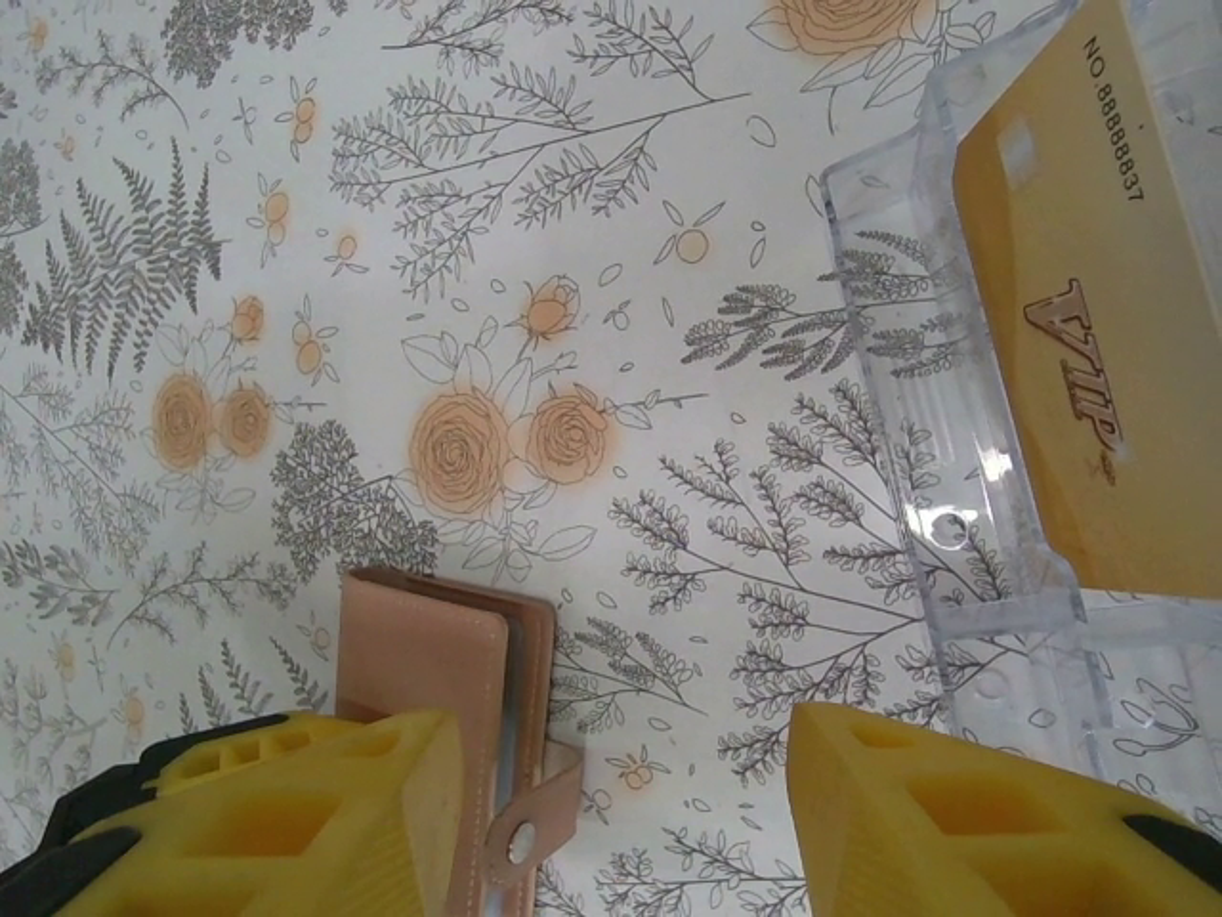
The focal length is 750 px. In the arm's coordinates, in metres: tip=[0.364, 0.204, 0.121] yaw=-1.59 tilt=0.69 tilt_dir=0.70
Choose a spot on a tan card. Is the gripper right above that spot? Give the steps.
Tan card: pixel (1117, 325)
Going straight down, the gripper lands at: (825, 620)
Gap right in the picture ~ 0.059 m
Gap up in the picture ~ 0.054 m
Picture right, in the arm's axes = (cos(yaw), sin(yaw)) = (cos(-1.59), sin(-1.59)) = (-0.019, -1.000)
Picture up, in the arm's axes = (-sin(yaw), cos(yaw)) = (1.000, -0.019)
Move = gap right * picture right + gap up * picture up = 0.059 * (-0.019, -1.000) + 0.054 * (1.000, -0.019) = (0.053, -0.060) m
Target = tip + move = (0.364, 0.204) + (0.053, -0.060) = (0.417, 0.144) m
Length of the move = sqrt(0.053**2 + (-0.060)**2) = 0.080 m
Lined up (within 0.02 m)? 0.080 >= 0.02, so no
